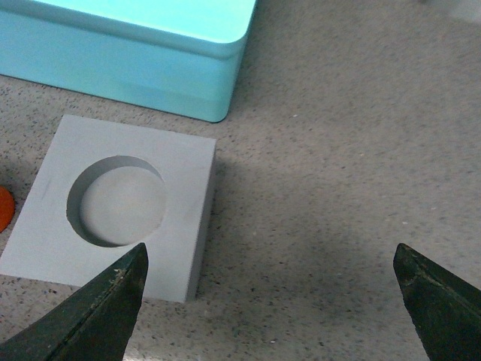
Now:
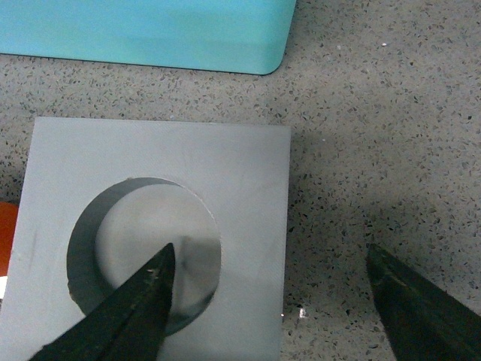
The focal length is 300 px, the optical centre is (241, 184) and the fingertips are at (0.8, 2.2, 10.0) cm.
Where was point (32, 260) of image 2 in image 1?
[44, 195]
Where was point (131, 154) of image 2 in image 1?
[121, 142]
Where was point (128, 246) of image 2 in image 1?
[105, 202]
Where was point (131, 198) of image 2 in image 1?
[113, 173]
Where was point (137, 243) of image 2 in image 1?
[110, 201]
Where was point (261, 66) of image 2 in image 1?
[211, 116]
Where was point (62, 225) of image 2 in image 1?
[68, 177]
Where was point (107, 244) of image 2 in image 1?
[91, 199]
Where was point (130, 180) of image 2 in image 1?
[117, 157]
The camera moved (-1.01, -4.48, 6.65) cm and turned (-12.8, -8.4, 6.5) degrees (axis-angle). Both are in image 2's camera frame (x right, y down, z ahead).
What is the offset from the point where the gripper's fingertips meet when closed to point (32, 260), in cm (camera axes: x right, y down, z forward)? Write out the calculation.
Same point in image 1: (44, 195)
Lens distortion: small
Corrected for the turn = (44, 195) rotated by (12.8, 8.4, -6.5) degrees = (99, 148)
Parallax in y = 148 − 260 = -112 px
Pixels from centre = 148 − 184 = -36 px
Depth = (focal length × move down − pixels from centre × move ahead) / parallax = (300 × (-4.48) − (-36) × 6.65) / (-112) = (-1344 − (-239.4)) / (-112) = -1104.6 / (-112) = 9.9 cm
Right of the camera = (x − centre x) × depth / focal length = (32 − 241) × 9.9 / 300 = -6.9 cm
Down from the camera = (y − centre y) × depth / focal length = (260 − 184) × 9.9 / 300 = 2.5 cm
Offset = (right, down, depth) − fingertips = (-6.9, 2.5, 9.9) − (0.8, 2.2, 10.0) = (-7.7, 0.3, -0.1) cm
Would the fingertips close on that exact spot? no
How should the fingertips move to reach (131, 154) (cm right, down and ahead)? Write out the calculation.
Same point in image 1: (121, 142)
Lens distortion: small
Corrected for the turn = (121, 142) rotated by (12.8, 8.4, -6.5) degrees = (157, 86)
Parallax in y = 86 − 154 = -68 px
Pixels from centre = 86 − 184 = -98 px
Depth = (focal length × move down − pixels from centre × move ahead) / parallax = (300 × (-4.48) − (-98) × 6.65) / (-68) = (-1344 − (-651.7)) / (-68) = -692.3 / (-68) = 10.2 cm
Right of the camera = (x − centre x) × depth / focal length = (131 − 241) × 10.2 / 300 = -3.7 cm
Down from the camera = (y − centre y) × depth / focal length = (154 − 184) × 10.2 / 300 = -1.0 cm
Offset = (right, down, depth) − fingertips = (-3.7, -1.0, 10.2) − (0.8, 2.2, 10.0) = (-4.5, -3.2, 0.2) cm
Would the fingertips close on that exact spot? no
